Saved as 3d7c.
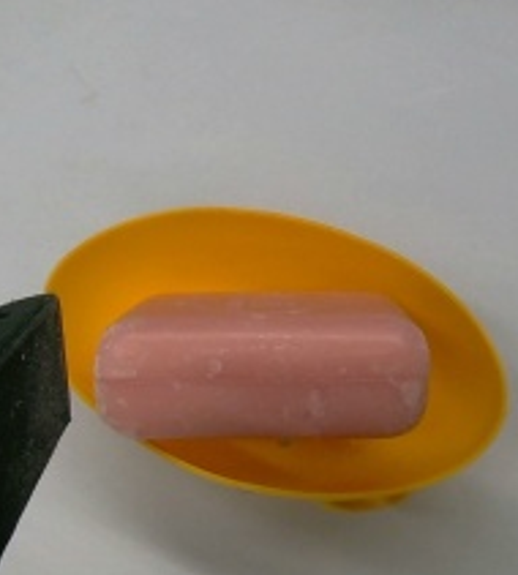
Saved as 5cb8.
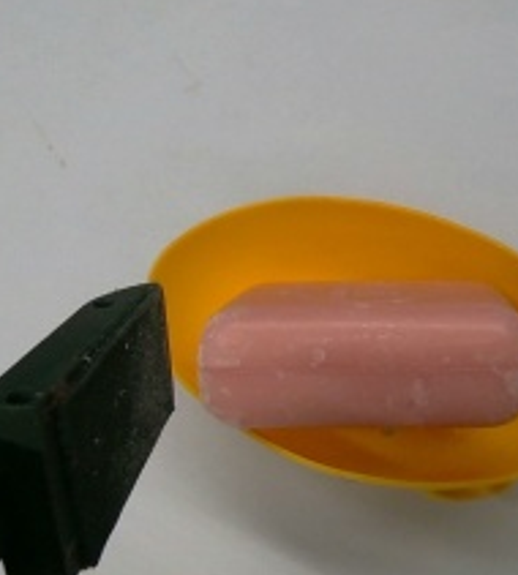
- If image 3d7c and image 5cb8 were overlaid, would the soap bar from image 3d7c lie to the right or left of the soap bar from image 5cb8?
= left
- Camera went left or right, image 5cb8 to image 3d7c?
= right
